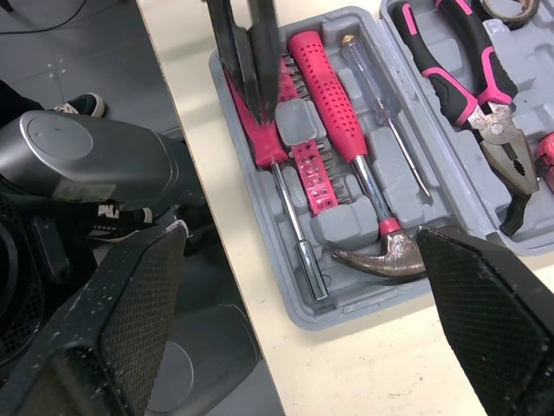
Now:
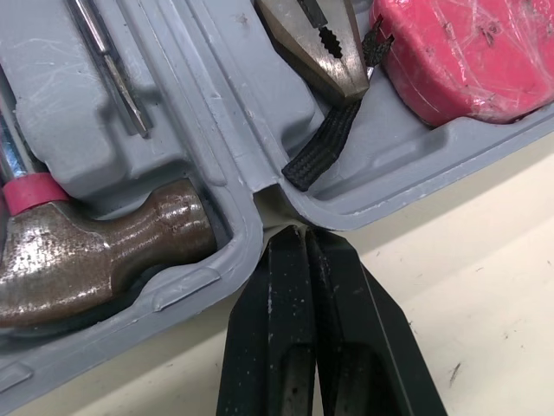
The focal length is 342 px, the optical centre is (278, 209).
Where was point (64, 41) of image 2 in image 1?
[402, 164]
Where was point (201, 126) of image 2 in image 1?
[463, 204]
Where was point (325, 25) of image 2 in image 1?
[516, 159]
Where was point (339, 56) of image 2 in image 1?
[523, 174]
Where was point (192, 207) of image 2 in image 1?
hidden
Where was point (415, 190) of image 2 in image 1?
out of view
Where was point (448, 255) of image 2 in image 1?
out of view
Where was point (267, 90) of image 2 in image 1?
[489, 189]
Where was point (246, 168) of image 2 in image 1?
[482, 224]
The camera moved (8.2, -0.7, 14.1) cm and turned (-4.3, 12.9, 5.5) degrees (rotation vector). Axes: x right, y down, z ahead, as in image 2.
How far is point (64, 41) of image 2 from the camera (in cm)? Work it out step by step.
Same point in image 1: (402, 164)
Lens distortion: small
Without the rotation = (402, 164) rotated by (4.3, -12.9, -5.5) degrees = (316, 133)
Disparity in x = 316 - 64 = 252 px
Pixels from centre = 316 - 278 = 38 px
Depth = (focal length · move right - pixels from centre · move ahead) / disparity = (342 · 8.2 - 38 · 14.1) / 252 = (2804.4 - 535.8) / 252 = 2268.6 / 252 = 9.0 cm
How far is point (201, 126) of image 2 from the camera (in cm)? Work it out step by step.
Same point in image 1: (463, 204)
Lens distortion: small
Without the rotation = (463, 204) rotated by (4.3, -12.9, -5.5) degrees = (371, 167)
Disparity in x = 371 - 201 = 170 px
Pixels from centre = 371 - 278 = 93 px
Depth = (focal length · move right - pixels from centre · move ahead) / disparity = (342 · 8.2 - 93 · 14.1) / 170 = (2804.4 - 1311.3) / 170 = 1493.1 / 170 = 8.8 cm
